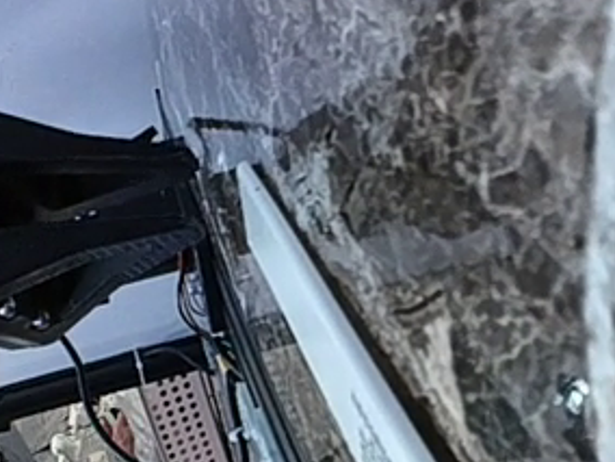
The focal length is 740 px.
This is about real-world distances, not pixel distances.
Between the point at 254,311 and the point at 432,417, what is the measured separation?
192 mm

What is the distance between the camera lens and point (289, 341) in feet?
0.721

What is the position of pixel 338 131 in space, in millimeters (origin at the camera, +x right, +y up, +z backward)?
(5, 16, -119)

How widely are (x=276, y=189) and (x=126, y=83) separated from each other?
1.783 ft

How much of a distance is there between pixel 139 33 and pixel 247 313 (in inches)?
17.00

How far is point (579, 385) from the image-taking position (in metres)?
0.061

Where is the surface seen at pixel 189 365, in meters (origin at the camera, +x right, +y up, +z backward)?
(-0.133, -0.148, -0.815)

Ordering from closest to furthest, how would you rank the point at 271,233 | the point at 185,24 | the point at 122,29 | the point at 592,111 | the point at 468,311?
the point at 592,111 → the point at 468,311 → the point at 271,233 → the point at 185,24 → the point at 122,29

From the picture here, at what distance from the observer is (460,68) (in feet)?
0.234

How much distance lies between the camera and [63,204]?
216 mm

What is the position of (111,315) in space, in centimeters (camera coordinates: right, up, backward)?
(-21.0, -8.6, -77.1)

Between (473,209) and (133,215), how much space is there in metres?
0.157

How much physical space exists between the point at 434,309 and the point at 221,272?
0.314 meters

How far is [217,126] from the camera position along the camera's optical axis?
0.279 m

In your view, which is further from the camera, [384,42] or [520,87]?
[384,42]

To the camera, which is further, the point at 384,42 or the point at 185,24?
the point at 185,24

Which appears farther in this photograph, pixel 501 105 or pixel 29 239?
pixel 29 239

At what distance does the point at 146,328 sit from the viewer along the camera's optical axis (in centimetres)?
79.1

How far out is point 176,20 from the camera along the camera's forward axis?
1.176ft

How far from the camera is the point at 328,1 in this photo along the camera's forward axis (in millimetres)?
110

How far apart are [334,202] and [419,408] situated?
4.0cm

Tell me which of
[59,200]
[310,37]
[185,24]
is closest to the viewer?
[310,37]

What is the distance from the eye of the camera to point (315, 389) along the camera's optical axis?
0.194 meters
